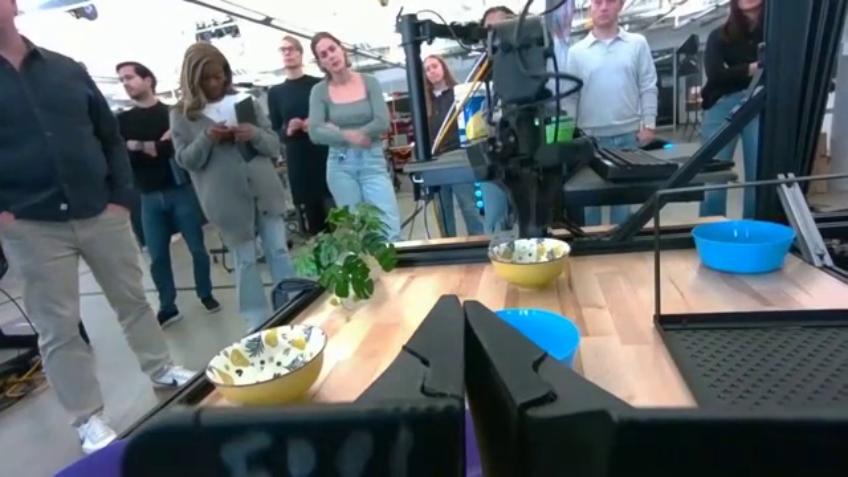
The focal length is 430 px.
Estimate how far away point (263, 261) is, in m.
2.59
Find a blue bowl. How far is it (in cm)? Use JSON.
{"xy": [743, 245], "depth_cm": 64.8}
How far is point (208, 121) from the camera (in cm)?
213.9
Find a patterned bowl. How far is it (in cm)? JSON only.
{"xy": [257, 383], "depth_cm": 41.4}
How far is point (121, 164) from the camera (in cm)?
171.3
